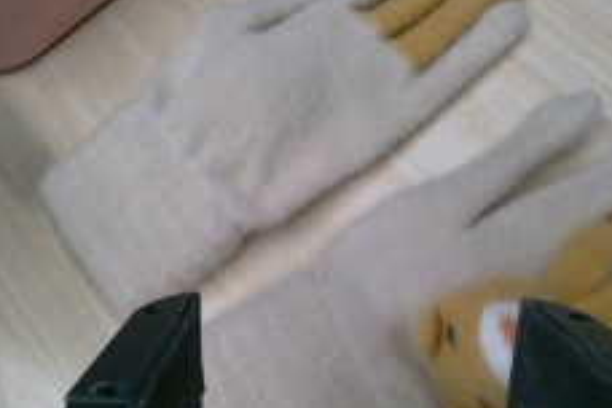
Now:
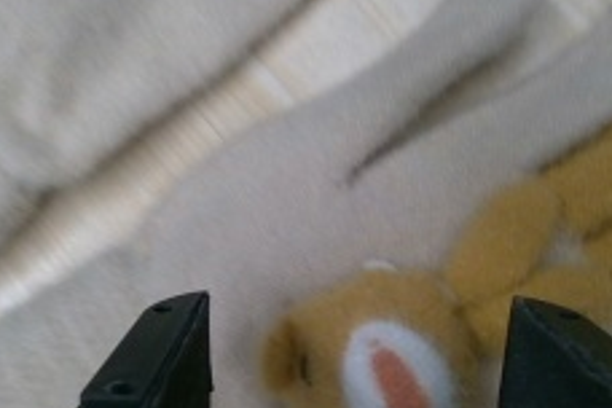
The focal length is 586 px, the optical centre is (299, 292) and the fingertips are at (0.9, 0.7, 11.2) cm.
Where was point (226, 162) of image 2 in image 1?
[382, 213]
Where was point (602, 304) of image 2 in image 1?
out of view
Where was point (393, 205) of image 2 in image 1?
[503, 240]
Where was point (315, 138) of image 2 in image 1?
[445, 197]
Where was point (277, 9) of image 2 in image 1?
[414, 120]
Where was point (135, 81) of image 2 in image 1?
[317, 163]
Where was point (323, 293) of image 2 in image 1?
[459, 291]
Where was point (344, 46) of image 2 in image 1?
[459, 145]
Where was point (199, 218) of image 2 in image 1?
[365, 249]
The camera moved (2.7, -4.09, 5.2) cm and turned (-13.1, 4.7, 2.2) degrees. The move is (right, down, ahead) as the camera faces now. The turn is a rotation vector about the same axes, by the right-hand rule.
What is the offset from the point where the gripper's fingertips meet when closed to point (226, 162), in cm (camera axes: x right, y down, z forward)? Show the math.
Same point in image 1: (382, 213)
Lens distortion: small
With the camera's turn undone = (382, 213) rotated by (13.1, -4.7, -2.2) degrees = (331, 68)
Disparity in x = 331 − 226 = 105 px
Pixels from centre = 331 − 299 = 32 px
Depth = (focal length × move right − pixels from centre × move ahead) / disparity = (586 × 2.7 − 32 × 5.2) / 105 = (1582.2 − 166.4) / 105 = 1415.8 / 105 = 13.5 cm
Right of the camera = (x − centre x) × depth / focal length = (226 − 299) × 13.5 / 586 = -1.7 cm
Down from the camera = (y − centre y) × depth / focal length = (162 − 292) × 13.5 / 586 = -3.0 cm
From the fingertips = (right, down, depth) − fingertips = (-1.7, -3.0, 13.5) − (0.9, 0.7, 11.2) = (-2.6, -3.7, 2.3) cm
Would the fingertips close on that exact spot? no
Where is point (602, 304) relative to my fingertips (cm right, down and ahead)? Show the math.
Same point in image 1: out of view, so can't triangulate
Depth by eye ≈ 11.7 cm
Right of the camera = (x − centre x) × depth / focal length = (602 − 299) × 11.7 / 586 = 6.0 cm
Down from the camera = (y − centre y) × depth / focal length = (304 − 292) × 11.7 / 586 = 0.2 cm
From the fingertips = (right, down, depth) − fingertips = (6.0, 0.2, 11.7) − (0.9, 0.7, 11.2) = (5.1, -0.5, 0.5) cm
Would the fingertips close on that exact spot? no
